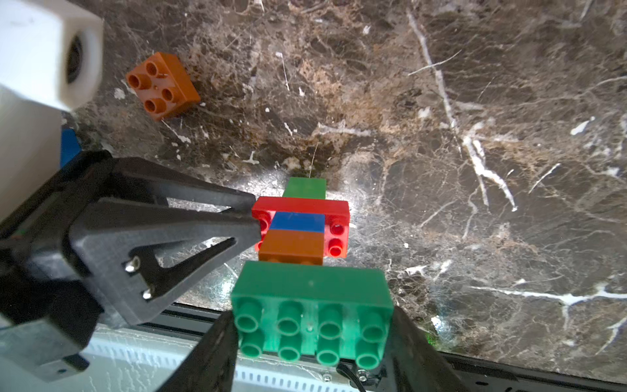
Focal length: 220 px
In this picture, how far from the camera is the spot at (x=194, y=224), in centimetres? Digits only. 11.4
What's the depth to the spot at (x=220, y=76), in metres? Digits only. 0.165
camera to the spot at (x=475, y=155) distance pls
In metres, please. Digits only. 0.175
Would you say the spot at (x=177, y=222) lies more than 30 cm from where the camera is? no
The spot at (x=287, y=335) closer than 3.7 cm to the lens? no
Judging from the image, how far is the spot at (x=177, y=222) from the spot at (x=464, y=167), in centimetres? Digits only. 20.7
